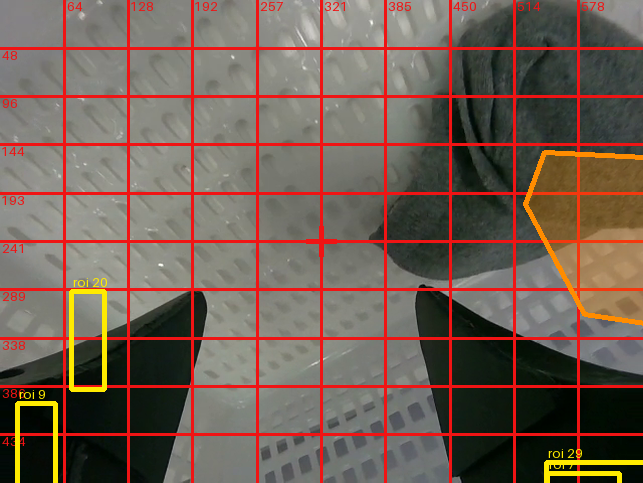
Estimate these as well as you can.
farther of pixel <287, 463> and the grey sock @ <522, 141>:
Pixel <287, 463>
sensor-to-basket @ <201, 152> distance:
15 centimetres
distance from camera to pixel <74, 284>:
18 centimetres
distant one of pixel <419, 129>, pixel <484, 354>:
Pixel <419, 129>
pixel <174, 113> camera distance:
14 centimetres
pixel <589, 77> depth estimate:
12 centimetres
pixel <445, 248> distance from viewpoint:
17 centimetres
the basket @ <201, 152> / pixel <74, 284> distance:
9 centimetres
